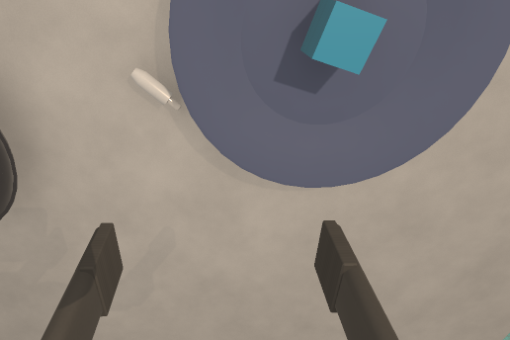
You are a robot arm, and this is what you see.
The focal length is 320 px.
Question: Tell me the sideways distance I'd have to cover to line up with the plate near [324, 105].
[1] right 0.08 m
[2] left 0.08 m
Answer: [1]

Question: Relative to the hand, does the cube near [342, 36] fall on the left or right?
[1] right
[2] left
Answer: [1]

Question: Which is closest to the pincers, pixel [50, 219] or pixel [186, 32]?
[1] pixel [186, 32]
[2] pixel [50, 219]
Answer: [1]

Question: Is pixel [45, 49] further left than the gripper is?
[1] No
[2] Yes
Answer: [2]

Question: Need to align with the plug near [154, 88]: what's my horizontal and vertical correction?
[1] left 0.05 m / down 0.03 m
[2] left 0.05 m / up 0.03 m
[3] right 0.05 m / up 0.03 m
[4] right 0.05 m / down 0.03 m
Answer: [2]

